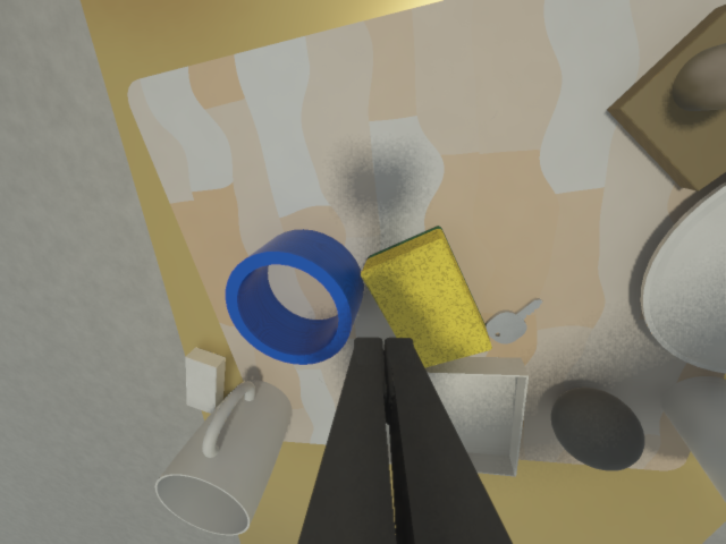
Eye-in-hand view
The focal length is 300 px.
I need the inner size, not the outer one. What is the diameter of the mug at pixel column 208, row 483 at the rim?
approximately 8 cm
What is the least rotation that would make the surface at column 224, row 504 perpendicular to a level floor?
approximately 1°
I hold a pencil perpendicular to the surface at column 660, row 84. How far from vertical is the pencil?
approximately 0°
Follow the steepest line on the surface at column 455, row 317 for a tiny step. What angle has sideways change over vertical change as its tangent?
approximately 90°
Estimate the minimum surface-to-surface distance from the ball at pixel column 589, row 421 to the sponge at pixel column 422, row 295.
approximately 8 cm
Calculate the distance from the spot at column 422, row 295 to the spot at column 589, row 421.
approximately 15 cm
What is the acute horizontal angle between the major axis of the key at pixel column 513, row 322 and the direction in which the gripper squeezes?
approximately 55°
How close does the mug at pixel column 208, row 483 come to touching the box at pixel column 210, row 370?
approximately 1 cm
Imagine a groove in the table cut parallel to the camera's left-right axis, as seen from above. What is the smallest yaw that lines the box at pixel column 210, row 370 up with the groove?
approximately 75°
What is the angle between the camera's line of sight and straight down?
approximately 28°
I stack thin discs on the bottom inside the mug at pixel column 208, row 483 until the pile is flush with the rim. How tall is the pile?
approximately 10 cm
